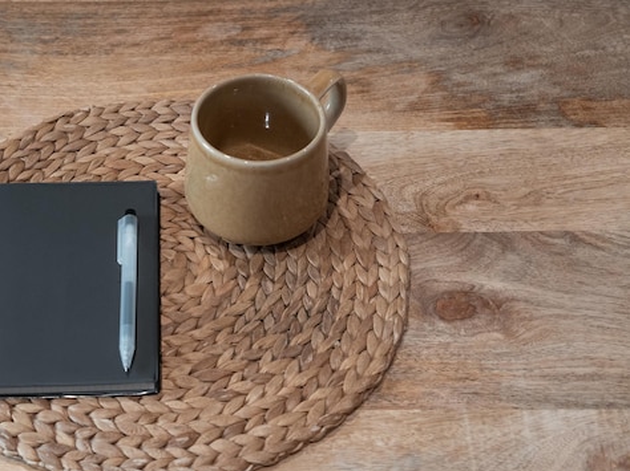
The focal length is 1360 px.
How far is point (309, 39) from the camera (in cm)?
121.1
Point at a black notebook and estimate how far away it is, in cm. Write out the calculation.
Pixel: (60, 293)
Endpoints: (33, 394), (87, 185)
Span in pixels = sqrt((87 - 33)**2 + (394 - 185)**2) = 216 px
Actual span ~ 15.9 cm
Distance = focal length * actual span / span in pixels = 1360 * 15.9 / 216 = 100.1 cm
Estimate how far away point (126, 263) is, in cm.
100.7
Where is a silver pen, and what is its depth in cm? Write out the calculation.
Pixel: (126, 285)
Endpoints: (126, 370), (128, 212)
Span in pixels = sqrt((128 - 126)**2 + (370 - 212)**2) = 158 px
Actual span ~ 11.7 cm
Distance = focal length * actual span / span in pixels = 1360 * 11.7 / 158 = 100.7 cm
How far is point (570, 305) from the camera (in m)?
1.017
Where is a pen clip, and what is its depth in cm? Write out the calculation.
Pixel: (125, 232)
Endpoints: (118, 263), (130, 212)
Span in pixels = sqrt((130 - 118)**2 + (263 - 212)**2) = 52 px
Actual span ~ 3.9 cm
Distance = focal length * actual span / span in pixels = 1360 * 3.9 / 52 = 102.0 cm
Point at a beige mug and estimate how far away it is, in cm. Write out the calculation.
Pixel: (262, 155)
Endpoints: (223, 238), (322, 70)
Span in pixels = sqrt((322 - 223)**2 + (238 - 70)**2) = 195 px
Actual span ~ 14.2 cm
Distance = focal length * actual span / span in pixels = 1360 * 14.2 / 195 = 99.0 cm
